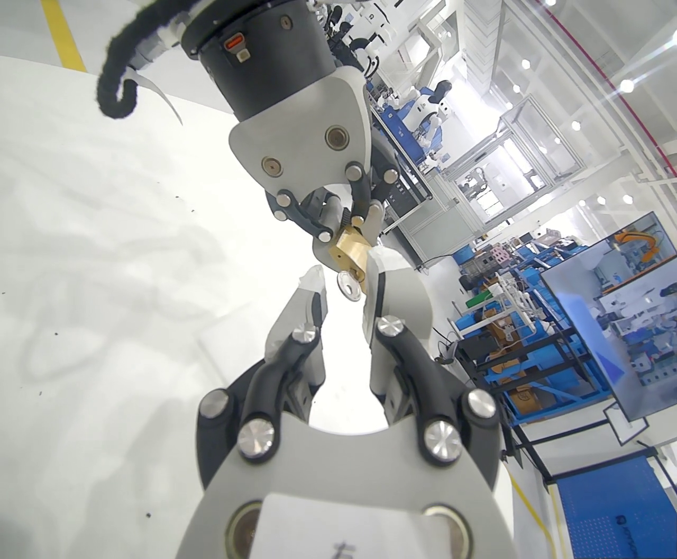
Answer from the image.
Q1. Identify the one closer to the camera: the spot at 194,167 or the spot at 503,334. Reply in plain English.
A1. The closer one is the spot at 194,167.

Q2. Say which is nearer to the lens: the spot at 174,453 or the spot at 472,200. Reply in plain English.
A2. The nearer one is the spot at 174,453.

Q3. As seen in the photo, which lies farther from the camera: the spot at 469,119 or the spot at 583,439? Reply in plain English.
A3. I'd go with the spot at 469,119.

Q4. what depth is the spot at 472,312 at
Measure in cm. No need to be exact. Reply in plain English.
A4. I'd estimate 349cm.

